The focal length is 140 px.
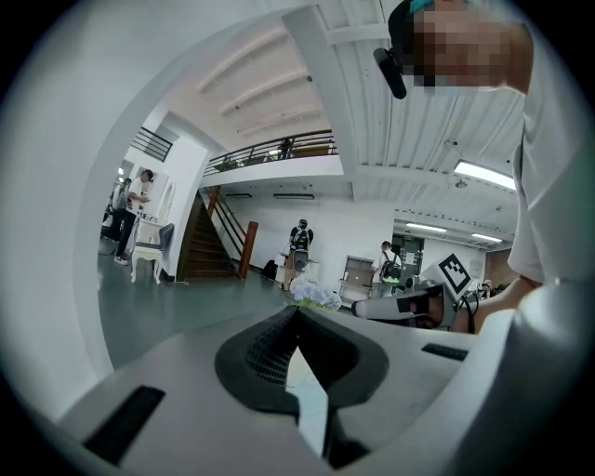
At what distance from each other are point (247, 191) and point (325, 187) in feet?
8.340

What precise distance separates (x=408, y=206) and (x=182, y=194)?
4.788 meters

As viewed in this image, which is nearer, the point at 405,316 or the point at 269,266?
the point at 405,316

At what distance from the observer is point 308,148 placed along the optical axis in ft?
9.581

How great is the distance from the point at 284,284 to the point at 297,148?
3191 millimetres

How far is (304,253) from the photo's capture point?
2.665 meters

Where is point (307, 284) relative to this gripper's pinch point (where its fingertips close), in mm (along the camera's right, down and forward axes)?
(20, 72, 254)

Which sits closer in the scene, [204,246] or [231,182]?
[204,246]

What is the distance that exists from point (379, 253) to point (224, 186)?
14.702 feet

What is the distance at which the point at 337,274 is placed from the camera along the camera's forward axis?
3206 mm

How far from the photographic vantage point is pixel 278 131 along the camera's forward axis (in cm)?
504.9

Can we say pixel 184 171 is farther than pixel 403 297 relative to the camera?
Yes

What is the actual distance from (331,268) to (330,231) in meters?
0.892

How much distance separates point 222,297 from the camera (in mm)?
1681

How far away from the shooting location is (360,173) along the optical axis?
2.178m

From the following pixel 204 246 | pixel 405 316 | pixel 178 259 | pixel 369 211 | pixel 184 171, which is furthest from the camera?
pixel 369 211

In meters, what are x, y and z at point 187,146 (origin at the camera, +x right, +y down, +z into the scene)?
(-2.294, -1.933, 2.201)

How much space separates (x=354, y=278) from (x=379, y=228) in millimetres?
1313

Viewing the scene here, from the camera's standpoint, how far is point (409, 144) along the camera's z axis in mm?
1424

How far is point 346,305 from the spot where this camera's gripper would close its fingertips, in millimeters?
3398

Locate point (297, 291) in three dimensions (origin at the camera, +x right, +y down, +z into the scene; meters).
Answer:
(0.001, 0.144, 0.366)

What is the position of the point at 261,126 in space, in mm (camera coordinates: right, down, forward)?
(-1488, -4761, 5001)

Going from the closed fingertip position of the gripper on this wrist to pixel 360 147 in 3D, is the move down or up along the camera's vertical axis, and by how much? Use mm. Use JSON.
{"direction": "up", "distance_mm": 1440}

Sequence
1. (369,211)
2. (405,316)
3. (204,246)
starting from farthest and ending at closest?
1. (369,211)
2. (204,246)
3. (405,316)

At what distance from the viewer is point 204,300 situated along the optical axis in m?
1.439

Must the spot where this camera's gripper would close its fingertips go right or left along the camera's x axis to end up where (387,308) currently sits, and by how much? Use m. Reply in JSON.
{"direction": "right", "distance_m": 0.113}

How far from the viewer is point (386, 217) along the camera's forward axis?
2.999 metres
